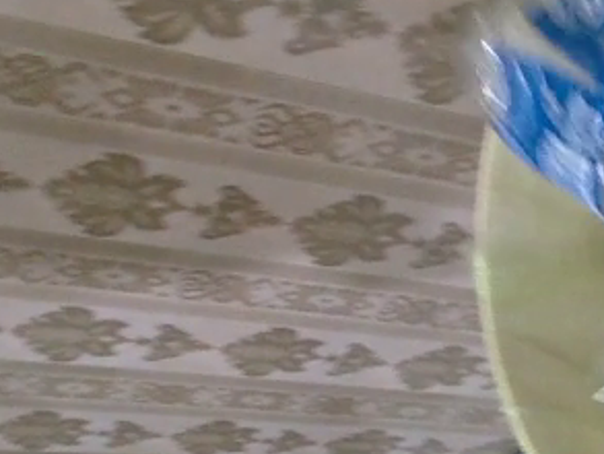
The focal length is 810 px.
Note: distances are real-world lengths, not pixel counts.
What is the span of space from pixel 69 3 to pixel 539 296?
0.737ft

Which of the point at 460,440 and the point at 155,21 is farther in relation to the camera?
the point at 460,440

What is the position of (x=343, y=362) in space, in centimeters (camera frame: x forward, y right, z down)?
(59.6, 3.1, 9.8)

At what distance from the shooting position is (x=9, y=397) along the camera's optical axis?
0.583m

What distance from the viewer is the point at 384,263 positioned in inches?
19.71

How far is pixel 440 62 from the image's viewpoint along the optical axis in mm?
374

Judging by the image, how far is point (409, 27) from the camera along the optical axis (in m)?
0.355

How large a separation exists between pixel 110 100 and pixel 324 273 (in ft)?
0.616

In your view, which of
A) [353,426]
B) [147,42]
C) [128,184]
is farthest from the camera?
[353,426]

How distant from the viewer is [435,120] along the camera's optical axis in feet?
1.328

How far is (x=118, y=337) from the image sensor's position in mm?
537

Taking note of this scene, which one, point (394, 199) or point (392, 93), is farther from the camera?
point (394, 199)

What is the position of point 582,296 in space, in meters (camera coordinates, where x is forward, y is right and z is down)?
(0.325, 0.114, 0.028)

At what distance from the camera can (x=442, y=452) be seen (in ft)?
2.472

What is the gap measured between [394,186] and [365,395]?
253mm

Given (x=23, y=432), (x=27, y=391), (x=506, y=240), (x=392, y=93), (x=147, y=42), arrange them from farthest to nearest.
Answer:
(x=23, y=432), (x=27, y=391), (x=392, y=93), (x=147, y=42), (x=506, y=240)

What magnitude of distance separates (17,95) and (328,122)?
146 millimetres

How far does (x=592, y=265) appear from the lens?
328 mm

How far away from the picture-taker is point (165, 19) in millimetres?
339

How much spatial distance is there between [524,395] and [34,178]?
10.16 inches

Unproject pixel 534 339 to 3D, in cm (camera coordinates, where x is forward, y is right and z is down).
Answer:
(31.3, 9.1, 4.3)

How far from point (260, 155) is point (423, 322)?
0.695ft

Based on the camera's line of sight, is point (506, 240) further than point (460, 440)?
No
